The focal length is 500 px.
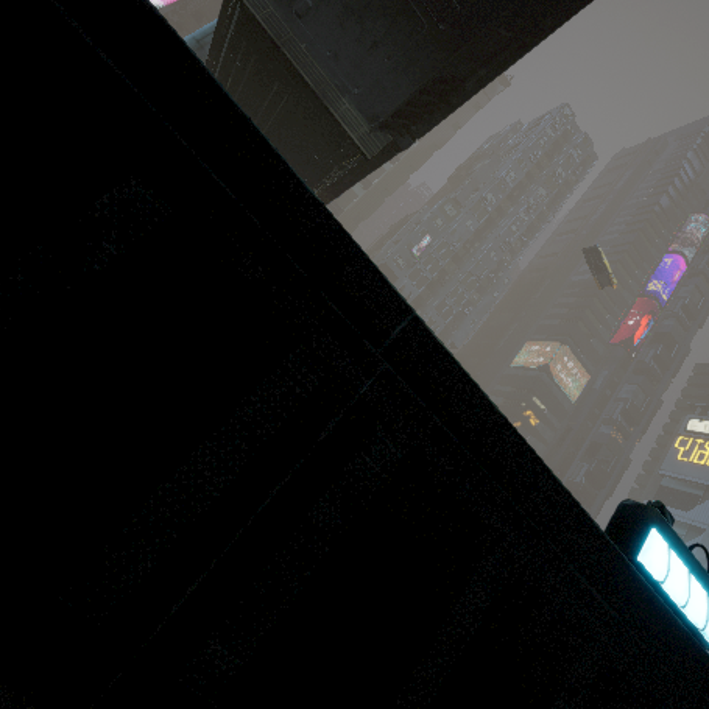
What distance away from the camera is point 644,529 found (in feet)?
10.8

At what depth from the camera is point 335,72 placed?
11175 millimetres

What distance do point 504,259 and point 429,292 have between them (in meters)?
14.9

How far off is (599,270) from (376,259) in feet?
115

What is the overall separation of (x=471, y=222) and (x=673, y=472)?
45.4 m

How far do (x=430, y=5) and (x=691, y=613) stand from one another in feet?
36.2

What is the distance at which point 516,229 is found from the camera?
73.2 m

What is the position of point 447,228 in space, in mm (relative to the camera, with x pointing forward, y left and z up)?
(69367, -13788, 18402)

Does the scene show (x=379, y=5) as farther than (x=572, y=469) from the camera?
No

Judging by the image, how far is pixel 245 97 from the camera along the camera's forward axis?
14.3 metres

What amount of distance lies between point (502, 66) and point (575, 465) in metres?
74.8

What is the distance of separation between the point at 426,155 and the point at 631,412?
2027 inches

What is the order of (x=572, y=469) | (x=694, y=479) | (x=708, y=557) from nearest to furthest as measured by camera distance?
1. (x=708, y=557)
2. (x=694, y=479)
3. (x=572, y=469)

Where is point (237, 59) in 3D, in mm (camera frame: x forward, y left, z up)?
(13105, 3120, 8042)

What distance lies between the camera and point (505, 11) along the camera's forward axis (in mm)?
9079

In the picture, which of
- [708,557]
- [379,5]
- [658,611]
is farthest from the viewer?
[379,5]

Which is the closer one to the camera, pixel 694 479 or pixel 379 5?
pixel 379 5

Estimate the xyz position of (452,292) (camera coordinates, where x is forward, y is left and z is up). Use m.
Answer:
(68.81, -14.19, 9.03)

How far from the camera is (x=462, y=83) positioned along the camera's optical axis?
10508 millimetres

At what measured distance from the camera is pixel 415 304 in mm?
68037

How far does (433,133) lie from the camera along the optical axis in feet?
241

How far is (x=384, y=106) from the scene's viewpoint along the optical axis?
1127cm
